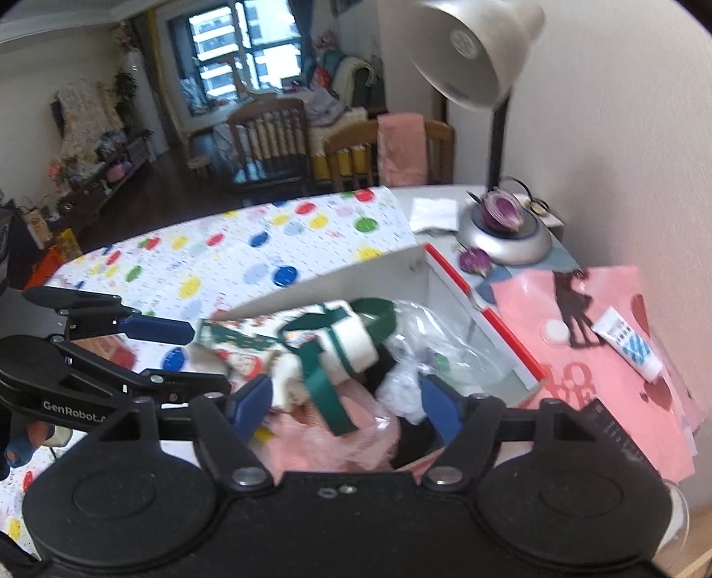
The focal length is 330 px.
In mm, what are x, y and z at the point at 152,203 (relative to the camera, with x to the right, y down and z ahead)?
(-1859, -925, 2628)

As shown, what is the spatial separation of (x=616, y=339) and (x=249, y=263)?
0.577 metres

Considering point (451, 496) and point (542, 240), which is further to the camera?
point (542, 240)

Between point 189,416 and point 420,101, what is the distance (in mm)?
2174

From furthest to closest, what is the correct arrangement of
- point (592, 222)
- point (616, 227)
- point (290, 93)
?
point (290, 93)
point (592, 222)
point (616, 227)

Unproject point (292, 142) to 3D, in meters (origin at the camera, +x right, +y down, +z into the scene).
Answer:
(-0.329, -0.914, 1.732)

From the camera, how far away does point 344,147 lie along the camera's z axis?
97.3 cm

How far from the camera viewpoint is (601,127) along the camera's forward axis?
35.7 cm

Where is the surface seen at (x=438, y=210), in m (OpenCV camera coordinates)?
(0.165, -0.172, 0.588)

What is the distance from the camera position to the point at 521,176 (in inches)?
25.58

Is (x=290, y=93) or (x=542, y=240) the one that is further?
(x=290, y=93)

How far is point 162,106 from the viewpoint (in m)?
3.529

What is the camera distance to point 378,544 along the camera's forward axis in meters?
0.042

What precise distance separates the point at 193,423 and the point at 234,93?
16.116ft

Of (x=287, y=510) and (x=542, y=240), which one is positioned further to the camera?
(x=542, y=240)

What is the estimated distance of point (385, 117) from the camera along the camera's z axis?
0.950 metres

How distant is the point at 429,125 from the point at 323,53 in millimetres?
3660

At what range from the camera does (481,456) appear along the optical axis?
0.216 feet

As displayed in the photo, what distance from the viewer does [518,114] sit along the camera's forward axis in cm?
58.0

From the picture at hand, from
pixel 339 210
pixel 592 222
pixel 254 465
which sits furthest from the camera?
pixel 339 210

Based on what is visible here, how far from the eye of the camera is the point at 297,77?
145.66 inches

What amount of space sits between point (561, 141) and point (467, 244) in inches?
11.61

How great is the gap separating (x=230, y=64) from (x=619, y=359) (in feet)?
16.555
